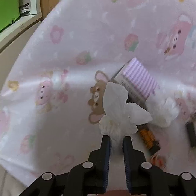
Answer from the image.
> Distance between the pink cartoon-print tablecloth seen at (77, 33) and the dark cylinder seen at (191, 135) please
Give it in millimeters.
Around 246 millimeters.
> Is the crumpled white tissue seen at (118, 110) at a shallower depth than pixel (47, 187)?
No.
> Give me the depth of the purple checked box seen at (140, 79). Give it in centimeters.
Around 19.3 centimeters.
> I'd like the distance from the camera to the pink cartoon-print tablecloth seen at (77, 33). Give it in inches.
Around 6.7 inches.
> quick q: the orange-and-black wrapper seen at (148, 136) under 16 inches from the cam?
Yes.
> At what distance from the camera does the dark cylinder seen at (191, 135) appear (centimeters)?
Around 17.9 centimeters.
